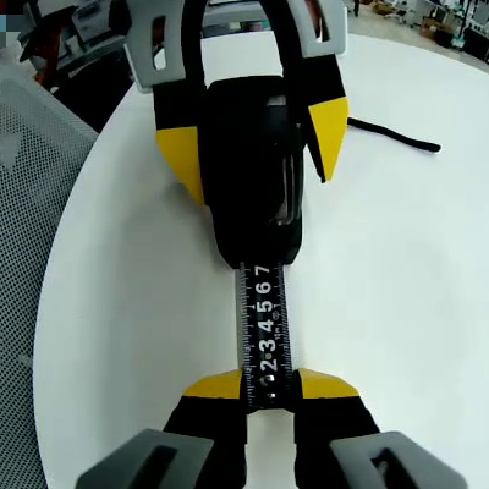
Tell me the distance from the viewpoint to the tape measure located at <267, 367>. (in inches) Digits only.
4.5
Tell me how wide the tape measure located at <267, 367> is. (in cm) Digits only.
2.3
